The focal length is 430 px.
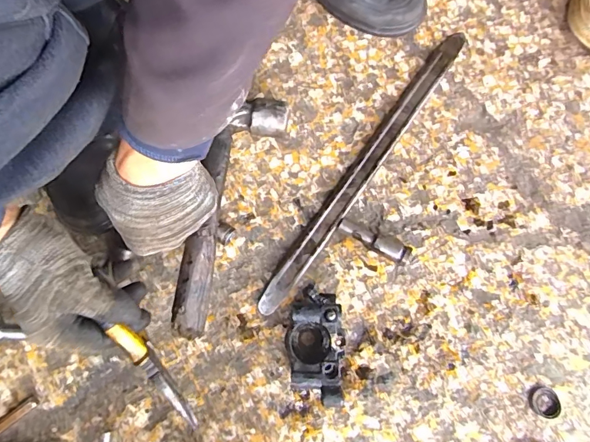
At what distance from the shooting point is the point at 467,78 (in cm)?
49.8

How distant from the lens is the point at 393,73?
497mm

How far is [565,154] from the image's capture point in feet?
1.579

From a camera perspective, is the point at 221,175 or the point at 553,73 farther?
the point at 553,73

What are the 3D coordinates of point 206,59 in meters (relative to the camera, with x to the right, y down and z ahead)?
(-0.053, -0.096, 0.254)

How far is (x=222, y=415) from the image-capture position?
0.422 m

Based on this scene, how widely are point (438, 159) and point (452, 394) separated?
0.248m

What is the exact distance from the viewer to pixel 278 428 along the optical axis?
42.0cm

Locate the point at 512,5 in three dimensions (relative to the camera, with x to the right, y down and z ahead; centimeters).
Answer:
(26.6, -26.5, 51.9)

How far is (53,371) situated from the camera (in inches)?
16.93

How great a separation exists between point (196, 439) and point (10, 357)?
8.06 inches

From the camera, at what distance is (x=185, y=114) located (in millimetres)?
286

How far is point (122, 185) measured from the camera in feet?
1.109

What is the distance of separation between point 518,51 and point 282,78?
11.21 inches

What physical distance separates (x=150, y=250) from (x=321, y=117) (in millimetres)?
240

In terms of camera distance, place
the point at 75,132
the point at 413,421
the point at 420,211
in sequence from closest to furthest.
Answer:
the point at 75,132 < the point at 413,421 < the point at 420,211

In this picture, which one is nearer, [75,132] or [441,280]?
[75,132]

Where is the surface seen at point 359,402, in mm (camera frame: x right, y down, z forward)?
(64, 180, 424)

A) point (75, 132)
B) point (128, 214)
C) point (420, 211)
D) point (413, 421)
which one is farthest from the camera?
point (420, 211)

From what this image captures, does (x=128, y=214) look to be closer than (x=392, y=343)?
Yes

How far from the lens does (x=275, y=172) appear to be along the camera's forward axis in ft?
1.549

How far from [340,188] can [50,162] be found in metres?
0.285

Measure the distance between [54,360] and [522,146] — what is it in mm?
551
